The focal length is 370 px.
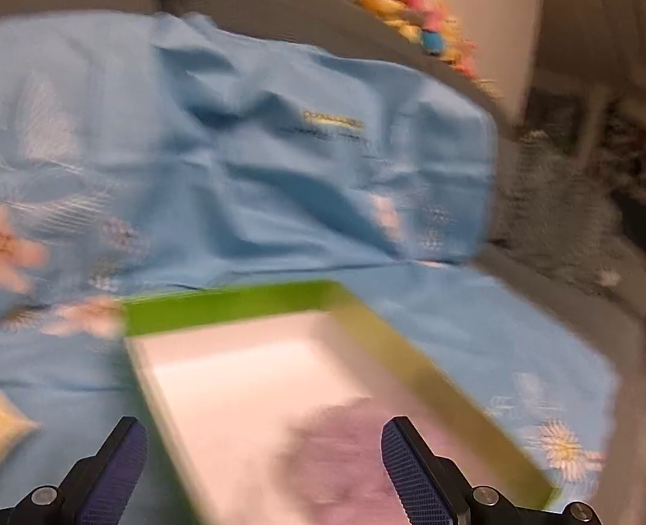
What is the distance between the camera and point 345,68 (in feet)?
1.965

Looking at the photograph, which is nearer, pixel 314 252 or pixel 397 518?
pixel 397 518

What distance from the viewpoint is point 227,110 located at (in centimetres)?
42.2

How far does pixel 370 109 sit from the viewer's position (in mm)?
574

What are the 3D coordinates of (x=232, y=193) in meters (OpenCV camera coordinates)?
(-0.114, -0.091, 0.460)

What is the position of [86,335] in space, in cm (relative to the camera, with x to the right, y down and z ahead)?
(-21.4, 6.1, 28.0)

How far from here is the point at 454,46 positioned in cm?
110.4

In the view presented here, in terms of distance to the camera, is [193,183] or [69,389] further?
[193,183]

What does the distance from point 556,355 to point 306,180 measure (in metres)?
0.454

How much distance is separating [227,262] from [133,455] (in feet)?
1.332

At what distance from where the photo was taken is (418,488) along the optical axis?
0.080 m

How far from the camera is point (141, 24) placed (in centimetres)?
32.0

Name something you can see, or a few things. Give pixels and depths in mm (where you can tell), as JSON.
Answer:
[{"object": "purple mesh pouf", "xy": [353, 488]}, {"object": "green box", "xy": [233, 303], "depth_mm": 294}]

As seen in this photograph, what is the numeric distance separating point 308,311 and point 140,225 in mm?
206

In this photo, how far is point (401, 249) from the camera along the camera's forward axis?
0.648m

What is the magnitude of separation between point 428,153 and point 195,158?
1.271ft

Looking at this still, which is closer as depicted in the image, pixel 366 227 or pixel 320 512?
pixel 320 512

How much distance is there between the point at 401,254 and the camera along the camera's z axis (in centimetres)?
65.4
